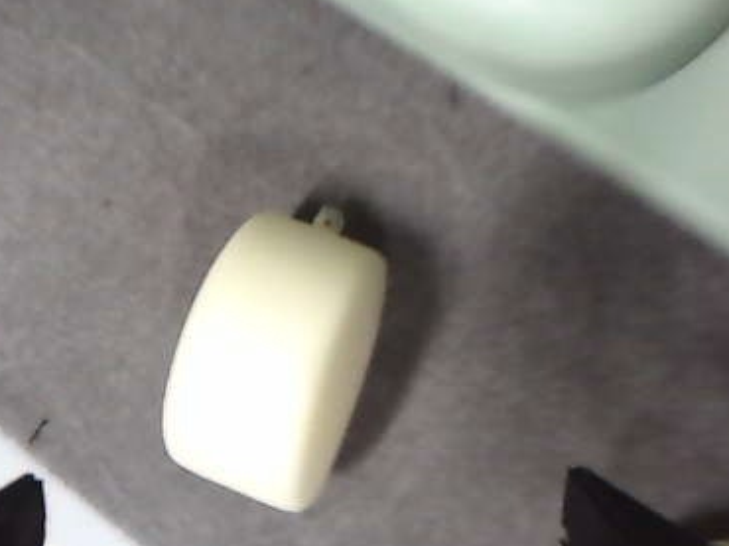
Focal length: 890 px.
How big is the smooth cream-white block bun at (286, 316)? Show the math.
Real span ≈ 7.0 cm
Edge pixels: (226, 486), (325, 208)
Apparent span = √((325 − 226)² + (486 − 208)²) = 295 px
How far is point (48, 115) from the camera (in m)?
0.24
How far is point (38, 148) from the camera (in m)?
0.24
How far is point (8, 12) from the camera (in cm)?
24.1
